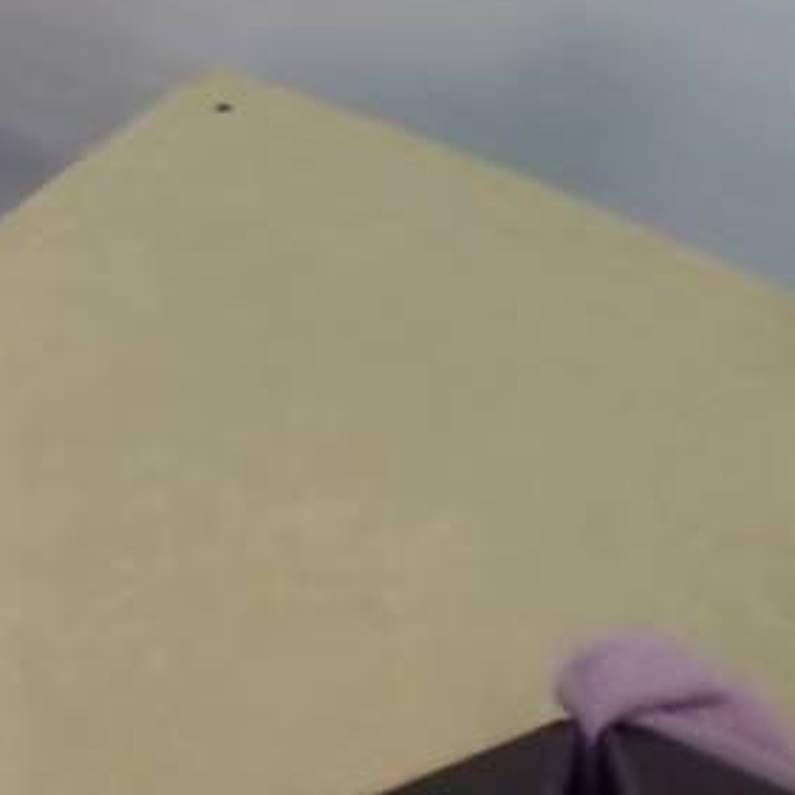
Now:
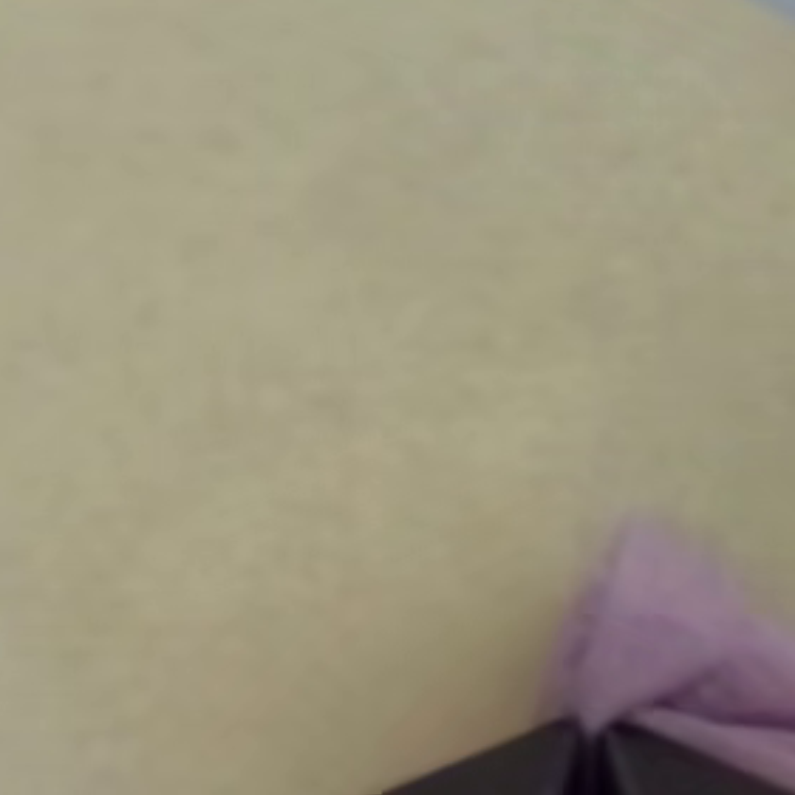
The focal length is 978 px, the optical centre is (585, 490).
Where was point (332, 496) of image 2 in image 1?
[366, 678]
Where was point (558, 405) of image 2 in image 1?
[568, 611]
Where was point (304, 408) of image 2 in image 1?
[344, 605]
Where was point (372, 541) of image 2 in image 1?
[400, 717]
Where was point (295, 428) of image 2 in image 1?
[336, 621]
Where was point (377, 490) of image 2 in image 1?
[407, 675]
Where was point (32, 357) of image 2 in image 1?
[108, 546]
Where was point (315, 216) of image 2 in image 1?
[358, 448]
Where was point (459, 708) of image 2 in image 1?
out of view
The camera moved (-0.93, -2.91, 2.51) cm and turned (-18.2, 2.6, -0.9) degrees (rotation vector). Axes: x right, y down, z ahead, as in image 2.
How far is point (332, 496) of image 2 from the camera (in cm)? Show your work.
Match in image 1: (366, 678)
Lens distortion: small
With the camera's turn undone = (366, 678) rotated by (18.2, -2.6, 0.9) degrees = (320, 361)
Disparity in y = 361 - 496 = -135 px
Pixels from centre = 361 - 490 = -129 px
Depth = (focal length * move down - pixels from centre * move ahead) / disparity = (978 * (-2.91) - (-129) * 2.51) / (-135) = (-2845.98 - (-323.79)) / (-135) = -2522.19 / (-135) = 18.7 cm
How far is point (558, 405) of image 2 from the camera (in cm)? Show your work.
Match in image 1: (568, 611)
Lens distortion: small
With the camera's turn undone = (568, 611) rotated by (18.2, -2.6, 0.9) degrees = (523, 297)
Disparity in y = 297 - 405 = -108 px
Pixels from centre = 297 - 490 = -193 px
Depth = (focal length * move down - pixels from centre * move ahead) / disparity = (978 * (-2.91) - (-193) * 2.51) / (-108) = (-2845.98 - (-484.43)) / (-108) = -2361.55 / (-108) = 21.9 cm
